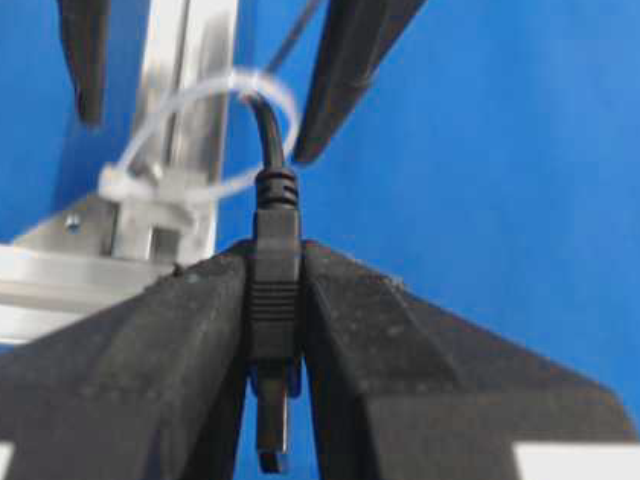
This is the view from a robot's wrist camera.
The depth of the spot at pixel [459, 287] is 33.5 centimetres.
The additional distance from the camera to the spot at pixel [272, 186], beyond the spot at pixel [41, 436], is 9.4 centimetres.
The spot at pixel [605, 34] lies at roughly 40.9 centimetres from the camera.
